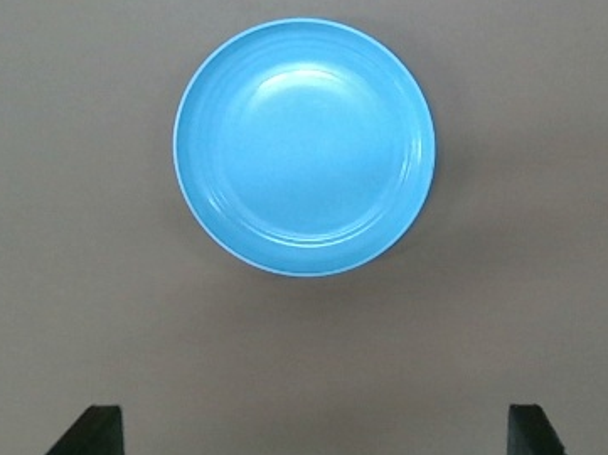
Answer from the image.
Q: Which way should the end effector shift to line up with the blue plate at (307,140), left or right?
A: left
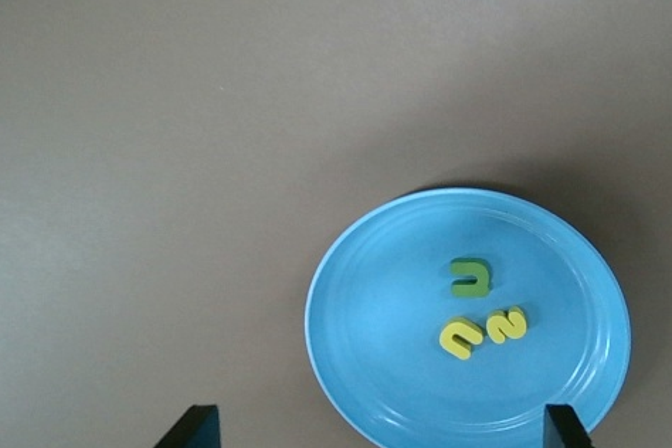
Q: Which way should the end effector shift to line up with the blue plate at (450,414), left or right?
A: right
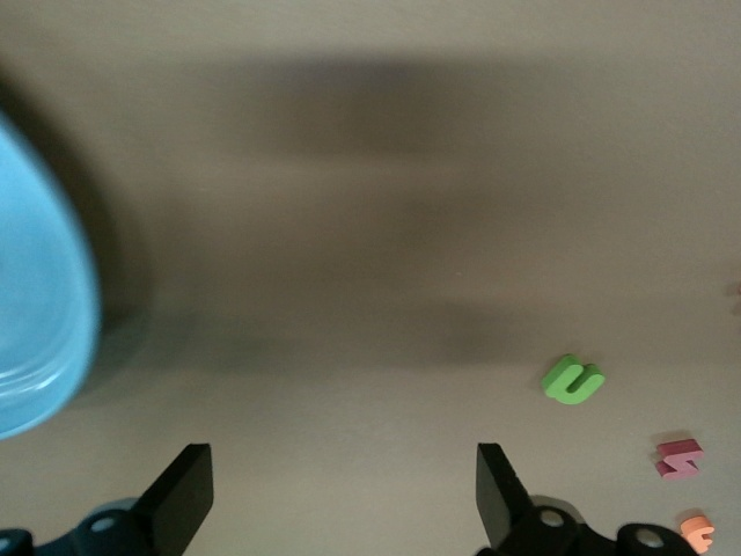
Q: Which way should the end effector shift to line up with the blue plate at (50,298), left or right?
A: left
